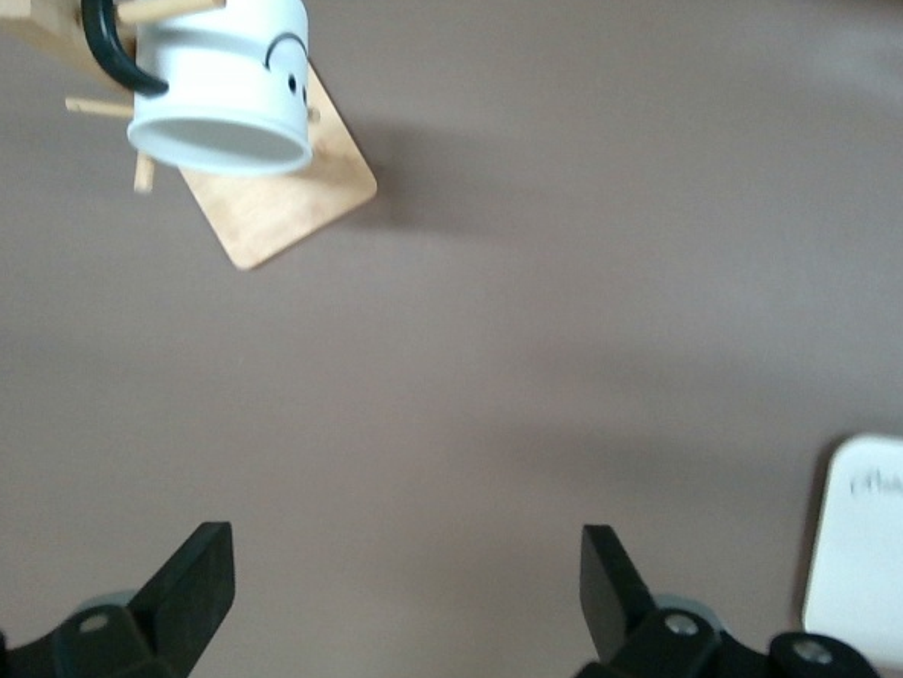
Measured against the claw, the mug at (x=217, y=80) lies left.
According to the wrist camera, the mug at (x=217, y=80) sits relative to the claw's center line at 17.3 cm up.
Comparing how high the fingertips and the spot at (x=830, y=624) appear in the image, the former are higher.
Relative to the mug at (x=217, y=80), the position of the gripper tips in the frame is lower.
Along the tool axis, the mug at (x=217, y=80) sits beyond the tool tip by 13.6 cm.
